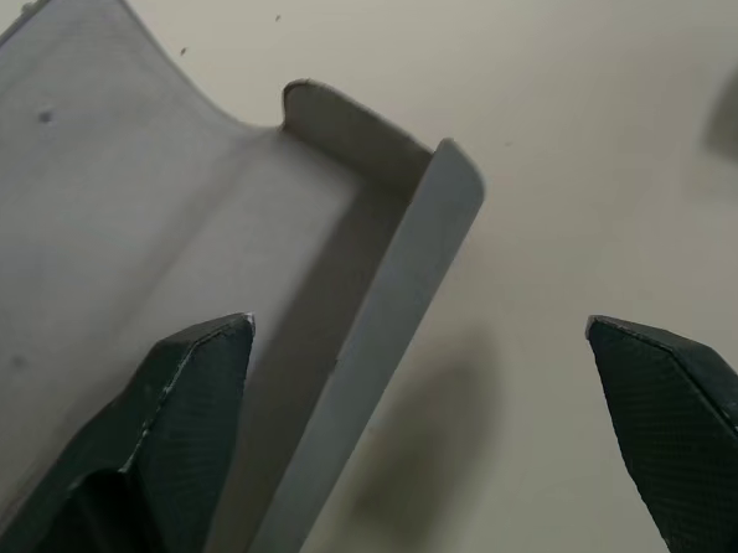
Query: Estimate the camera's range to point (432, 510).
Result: The camera is 4.3 inches from point (432, 510).
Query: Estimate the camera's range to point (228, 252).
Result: The camera is 5.0 inches from point (228, 252).
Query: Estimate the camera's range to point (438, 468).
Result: The camera is 4.4 inches from point (438, 468).
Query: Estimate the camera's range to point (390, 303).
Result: The camera is 4.1 inches from point (390, 303).
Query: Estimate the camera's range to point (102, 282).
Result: The camera is 4.6 inches from point (102, 282).
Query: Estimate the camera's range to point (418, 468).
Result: The camera is 4.4 inches from point (418, 468).
